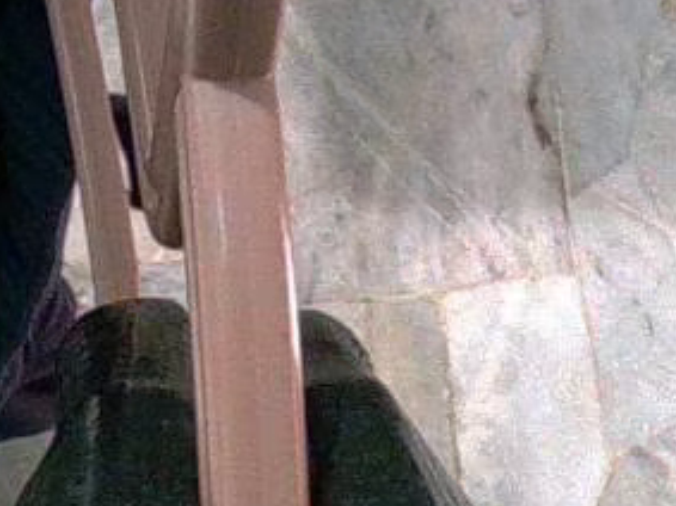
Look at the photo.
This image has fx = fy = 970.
Is pixel [435, 220] more distant from the camera than 2000 millimetres? Write 1 for yes and 0 for no.
Answer:
0
Is pixel [517, 289] more distant from the camera than 2000 millimetres? Write 1 for yes and 0 for no.
Answer:
0
Is pixel [584, 316] more distant from the camera than 500 millimetres? Write 1 for yes and 0 for no.
Answer:
1
Is pixel [457, 165] more distant from the camera than 2000 millimetres? Write 1 for yes and 0 for no.
Answer:
0
Is pixel [543, 263] more distant from the camera than 600 millimetres? Write 1 for yes and 0 for no.
Answer:
1
Is pixel [607, 99] more distant from the camera than 660 millimetres? Write 1 for yes and 0 for no.
Answer:
1
